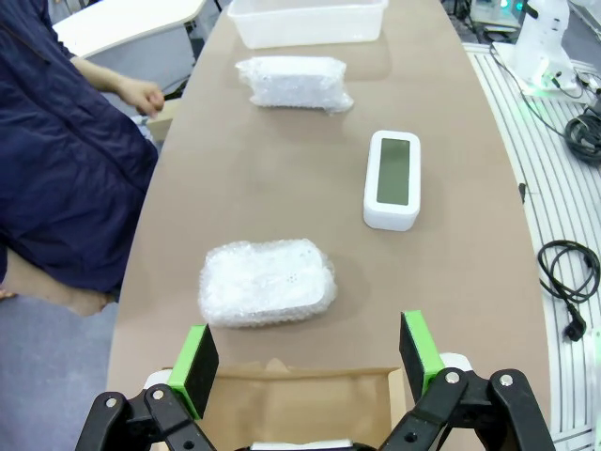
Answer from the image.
measured depth of the point at (x=317, y=101): 0.539 m
the point at (x=224, y=406) camera range: 0.369 m
camera proximity the point at (x=57, y=295) vs the point at (x=335, y=301): the point at (x=335, y=301)
sensor-to-point at (x=352, y=136) distance: 0.528 m
the point at (x=370, y=196) distance from viewpoint: 0.421 m
estimated 3D distance, the point at (x=224, y=406) to the point at (x=352, y=136): 0.432 m
the point at (x=454, y=88) depth value: 0.555 m
